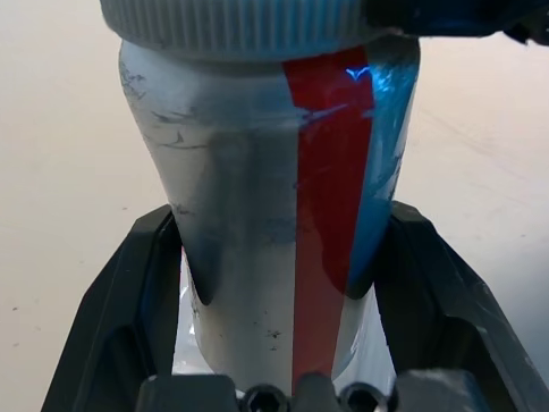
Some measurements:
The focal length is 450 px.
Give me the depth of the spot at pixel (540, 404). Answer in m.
Depth: 0.066 meters.
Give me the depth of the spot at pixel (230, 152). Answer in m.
Roughly 0.072 meters from the viewpoint.
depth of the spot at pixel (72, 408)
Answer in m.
Roughly 0.065 meters from the viewpoint.
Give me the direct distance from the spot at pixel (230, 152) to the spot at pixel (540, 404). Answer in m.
I'd say 0.058 meters.
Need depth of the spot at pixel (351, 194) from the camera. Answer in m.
Roughly 0.082 meters from the viewpoint.
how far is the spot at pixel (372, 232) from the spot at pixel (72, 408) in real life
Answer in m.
About 0.064 meters.
